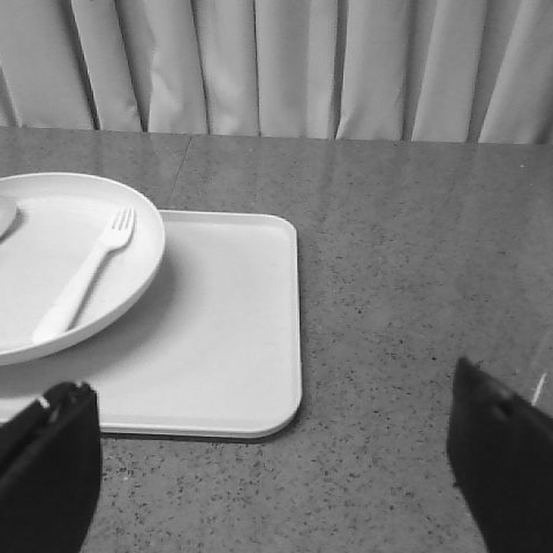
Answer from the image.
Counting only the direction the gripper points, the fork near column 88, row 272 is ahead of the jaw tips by 35 cm.
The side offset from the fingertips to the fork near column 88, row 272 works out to 15 cm left.
